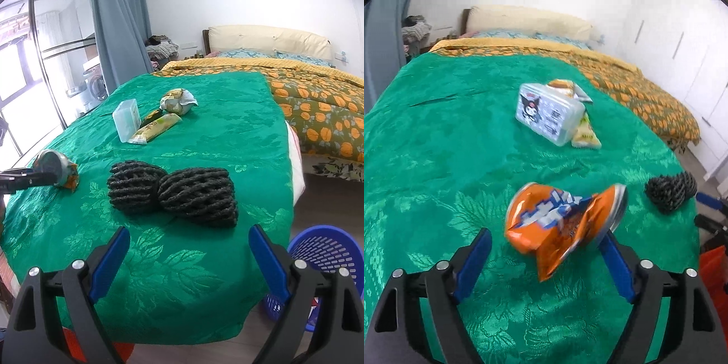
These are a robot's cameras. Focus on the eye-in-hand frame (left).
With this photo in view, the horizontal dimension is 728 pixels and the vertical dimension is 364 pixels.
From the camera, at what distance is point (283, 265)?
0.218ft

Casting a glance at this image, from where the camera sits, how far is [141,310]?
96mm

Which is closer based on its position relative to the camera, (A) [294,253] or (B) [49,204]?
(B) [49,204]

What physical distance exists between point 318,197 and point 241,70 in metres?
0.738

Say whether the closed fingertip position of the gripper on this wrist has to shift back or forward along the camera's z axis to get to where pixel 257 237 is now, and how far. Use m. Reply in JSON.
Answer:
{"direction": "back", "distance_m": 0.029}

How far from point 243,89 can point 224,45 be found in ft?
6.488

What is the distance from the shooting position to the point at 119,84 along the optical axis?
5.205ft

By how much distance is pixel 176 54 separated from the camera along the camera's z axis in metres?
2.064

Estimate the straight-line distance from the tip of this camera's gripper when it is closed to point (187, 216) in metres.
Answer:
0.013

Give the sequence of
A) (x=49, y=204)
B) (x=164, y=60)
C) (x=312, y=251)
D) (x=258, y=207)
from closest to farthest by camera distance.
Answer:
(x=258, y=207) < (x=49, y=204) < (x=312, y=251) < (x=164, y=60)

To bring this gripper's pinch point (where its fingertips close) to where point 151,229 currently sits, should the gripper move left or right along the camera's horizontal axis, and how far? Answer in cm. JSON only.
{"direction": "left", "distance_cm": 3.2}

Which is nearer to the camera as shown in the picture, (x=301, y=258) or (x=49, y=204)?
(x=49, y=204)

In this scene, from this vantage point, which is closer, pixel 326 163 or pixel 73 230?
pixel 73 230

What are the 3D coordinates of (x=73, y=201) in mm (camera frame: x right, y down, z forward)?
(-144, 25, 194)

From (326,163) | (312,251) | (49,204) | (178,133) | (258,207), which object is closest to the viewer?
(258,207)

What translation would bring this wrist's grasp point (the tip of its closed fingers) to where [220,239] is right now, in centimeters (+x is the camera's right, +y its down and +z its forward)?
(2.4, 0.6, -0.1)

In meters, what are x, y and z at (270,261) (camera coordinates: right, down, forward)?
(0.047, 0.042, 0.076)

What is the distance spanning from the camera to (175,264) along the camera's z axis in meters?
0.119

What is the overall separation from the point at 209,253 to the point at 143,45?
2.365 metres

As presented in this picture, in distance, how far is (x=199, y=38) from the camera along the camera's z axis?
5.992 feet

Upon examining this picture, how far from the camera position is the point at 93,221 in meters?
0.162

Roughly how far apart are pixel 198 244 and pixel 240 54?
212.3 cm

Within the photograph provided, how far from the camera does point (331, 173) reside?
49.6 cm

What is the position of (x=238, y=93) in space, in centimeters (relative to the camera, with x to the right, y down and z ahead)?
(15.8, -25.4, 42.3)

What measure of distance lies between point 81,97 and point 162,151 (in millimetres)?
3117

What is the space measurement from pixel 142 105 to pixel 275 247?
495 mm

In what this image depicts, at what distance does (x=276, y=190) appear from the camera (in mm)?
145
